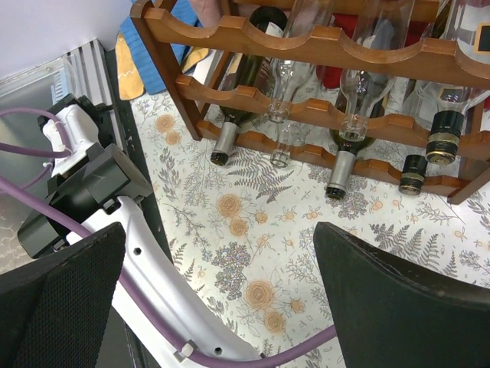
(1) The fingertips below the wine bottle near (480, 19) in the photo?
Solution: Yes.
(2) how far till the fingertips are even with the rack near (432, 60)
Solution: The forward offset of the rack near (432, 60) from the gripper's fingertips along the gripper's pointing direction is 18.8 centimeters.
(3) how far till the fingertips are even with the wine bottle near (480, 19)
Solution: The forward offset of the wine bottle near (480, 19) from the gripper's fingertips along the gripper's pointing direction is 30.1 centimeters.
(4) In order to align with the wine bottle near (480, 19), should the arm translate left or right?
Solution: From the hand's current position, the wine bottle near (480, 19) is to the right.
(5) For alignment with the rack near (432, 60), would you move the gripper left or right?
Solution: To center on the rack near (432, 60), the arm must translate right.
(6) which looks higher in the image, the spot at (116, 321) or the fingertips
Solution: In the image, the fingertips appear higher than the spot at (116, 321).
